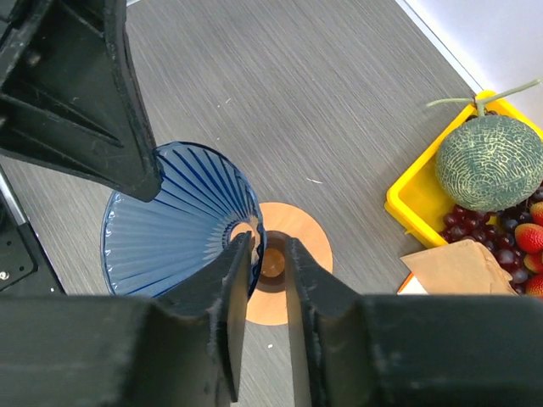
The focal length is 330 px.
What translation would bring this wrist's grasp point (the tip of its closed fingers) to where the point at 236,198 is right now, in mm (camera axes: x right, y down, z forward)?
(-17, -20, 28)

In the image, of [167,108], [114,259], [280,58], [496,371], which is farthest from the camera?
[280,58]

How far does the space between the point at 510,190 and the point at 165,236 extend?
0.387 metres

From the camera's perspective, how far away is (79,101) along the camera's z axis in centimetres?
13.6

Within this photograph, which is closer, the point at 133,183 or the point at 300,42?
the point at 133,183

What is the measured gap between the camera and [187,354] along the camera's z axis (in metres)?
0.047

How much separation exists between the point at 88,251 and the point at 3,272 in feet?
0.344

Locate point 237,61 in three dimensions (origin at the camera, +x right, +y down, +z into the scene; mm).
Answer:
(-59, -233, 543)

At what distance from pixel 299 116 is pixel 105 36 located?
1.408 feet

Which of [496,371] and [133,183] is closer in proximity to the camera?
[496,371]

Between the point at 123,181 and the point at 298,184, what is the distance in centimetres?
35.2

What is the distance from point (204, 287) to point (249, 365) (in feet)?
1.292

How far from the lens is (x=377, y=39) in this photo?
0.575m

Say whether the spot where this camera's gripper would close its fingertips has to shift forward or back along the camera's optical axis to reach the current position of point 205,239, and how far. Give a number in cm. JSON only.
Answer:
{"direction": "forward", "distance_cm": 4.6}

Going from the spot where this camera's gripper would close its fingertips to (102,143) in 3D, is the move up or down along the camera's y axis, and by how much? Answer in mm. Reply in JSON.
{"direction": "up", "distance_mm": 45}

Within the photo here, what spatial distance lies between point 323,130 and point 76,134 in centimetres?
42.3

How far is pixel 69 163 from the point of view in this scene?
0.149m

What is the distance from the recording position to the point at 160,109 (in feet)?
1.683

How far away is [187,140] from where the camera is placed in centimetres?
50.3

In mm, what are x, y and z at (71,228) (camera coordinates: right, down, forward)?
(-280, 35, 459)

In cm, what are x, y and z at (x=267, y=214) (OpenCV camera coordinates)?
(-0.5, 1.2, 33.8)

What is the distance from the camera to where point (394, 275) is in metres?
0.473

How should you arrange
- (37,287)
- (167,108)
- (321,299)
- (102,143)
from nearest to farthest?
1. (321,299)
2. (102,143)
3. (37,287)
4. (167,108)

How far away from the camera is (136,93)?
14.9 centimetres

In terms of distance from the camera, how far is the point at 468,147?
1.274ft

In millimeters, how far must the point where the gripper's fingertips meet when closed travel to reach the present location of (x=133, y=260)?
77

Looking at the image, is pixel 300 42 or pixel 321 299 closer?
pixel 321 299
